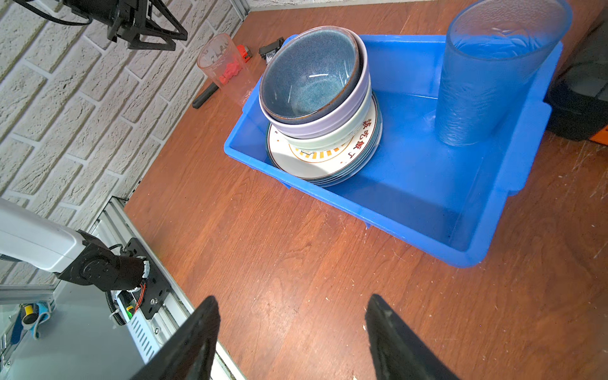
Determine if the orange sunburst plate at pixel [329, 158] sits right or left of the bluish tumbler at pixel [487, 82] in the picture. left
Would a 20 inches advance along the gripper axis move the fingertips beyond the level of the orange sunburst plate at pixel [329, 158]? yes
In comparison to the orange sunburst plate at pixel [329, 158], how is the bluish tumbler at pixel [487, 82] placed relative to the camera: farther or closer? closer
